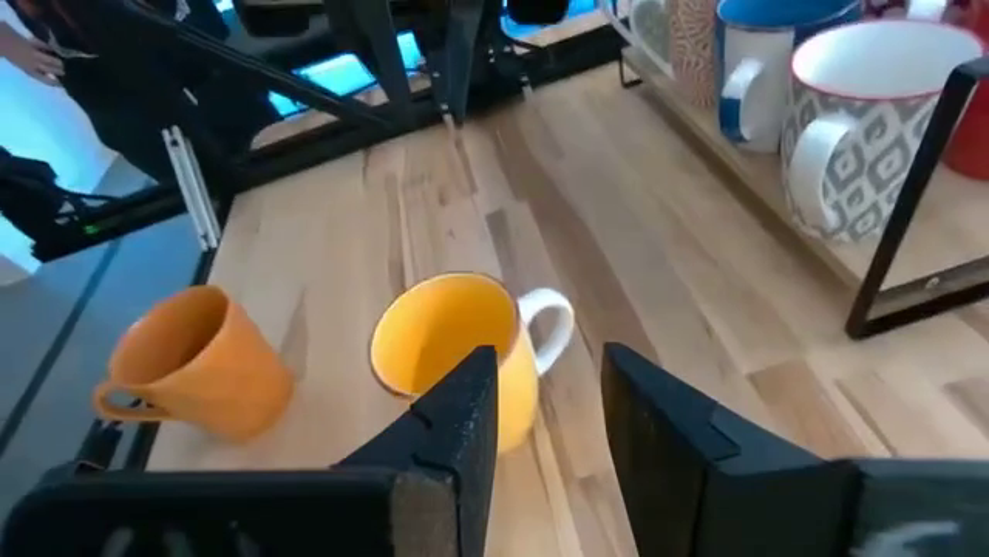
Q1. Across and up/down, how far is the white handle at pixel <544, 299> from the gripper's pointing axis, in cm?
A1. right by 1.3 and down by 6.0

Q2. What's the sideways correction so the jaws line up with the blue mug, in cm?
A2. right by 16.6

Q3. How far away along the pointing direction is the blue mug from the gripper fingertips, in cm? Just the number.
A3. 28.2

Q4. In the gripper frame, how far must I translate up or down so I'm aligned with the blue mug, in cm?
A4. up by 9.8

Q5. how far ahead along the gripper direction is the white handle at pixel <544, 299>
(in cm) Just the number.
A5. 17.8

